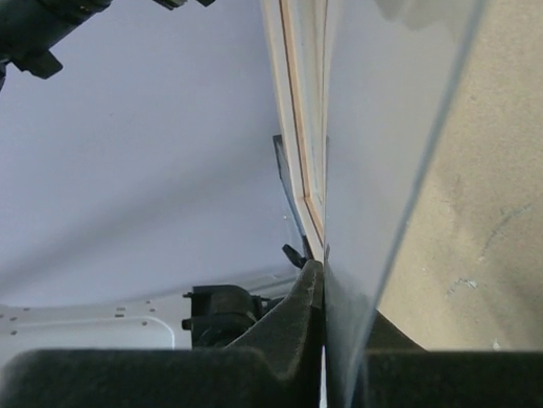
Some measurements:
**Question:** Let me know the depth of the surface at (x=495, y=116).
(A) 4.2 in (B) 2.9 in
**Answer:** (A) 4.2 in

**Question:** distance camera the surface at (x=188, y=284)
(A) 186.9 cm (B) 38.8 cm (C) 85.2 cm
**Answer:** (C) 85.2 cm

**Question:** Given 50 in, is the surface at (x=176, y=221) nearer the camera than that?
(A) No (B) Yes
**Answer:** (B) Yes

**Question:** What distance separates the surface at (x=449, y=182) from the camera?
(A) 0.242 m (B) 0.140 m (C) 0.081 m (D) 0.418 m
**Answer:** (B) 0.140 m

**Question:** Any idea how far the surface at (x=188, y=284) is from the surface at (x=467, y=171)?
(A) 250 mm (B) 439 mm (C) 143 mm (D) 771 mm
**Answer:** (D) 771 mm

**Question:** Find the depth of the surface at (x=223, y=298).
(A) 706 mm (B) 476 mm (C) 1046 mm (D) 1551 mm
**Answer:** (B) 476 mm

